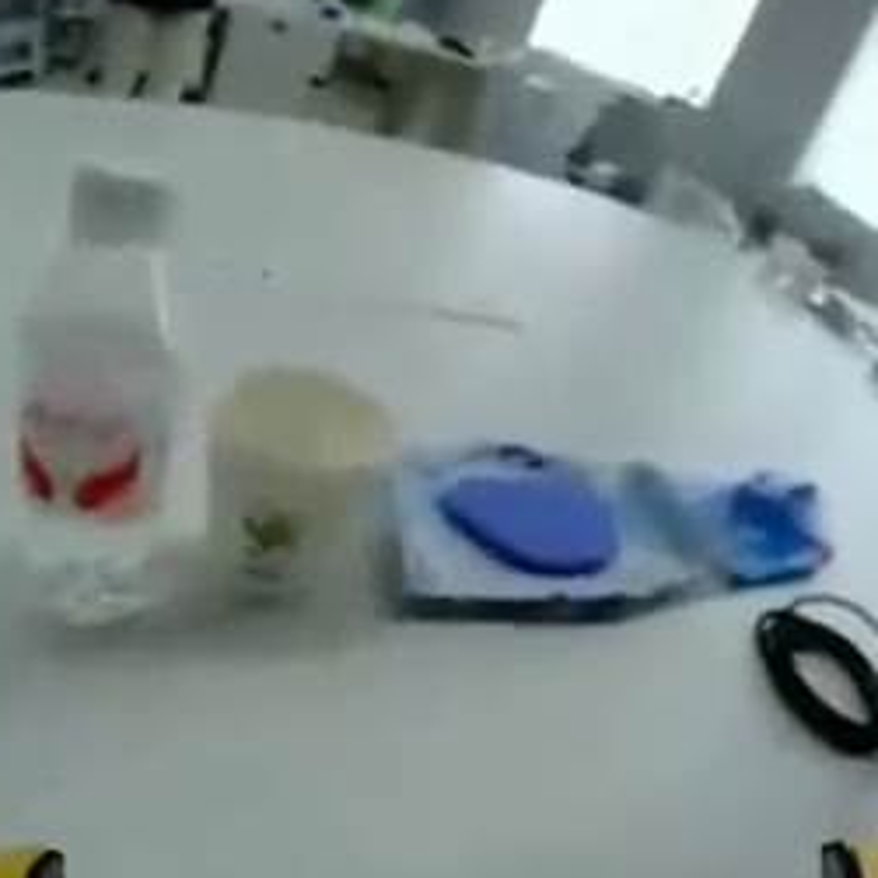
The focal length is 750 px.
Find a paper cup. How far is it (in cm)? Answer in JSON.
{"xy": [295, 439], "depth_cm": 27.8}
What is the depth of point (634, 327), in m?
0.746
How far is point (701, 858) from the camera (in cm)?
29.1
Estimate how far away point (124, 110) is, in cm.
80.4
